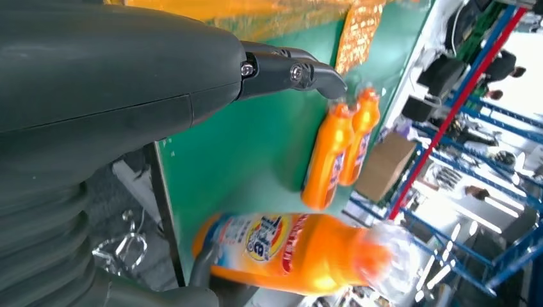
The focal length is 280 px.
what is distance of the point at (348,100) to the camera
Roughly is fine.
0.53 m
